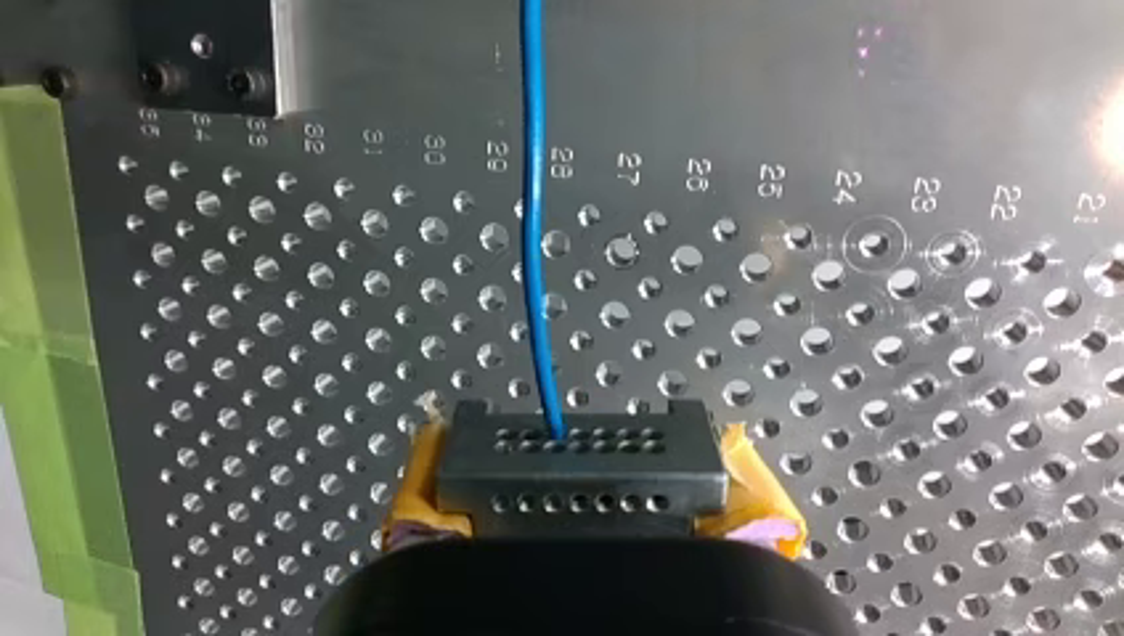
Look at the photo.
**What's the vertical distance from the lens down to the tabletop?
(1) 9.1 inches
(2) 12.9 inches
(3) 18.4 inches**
(1)

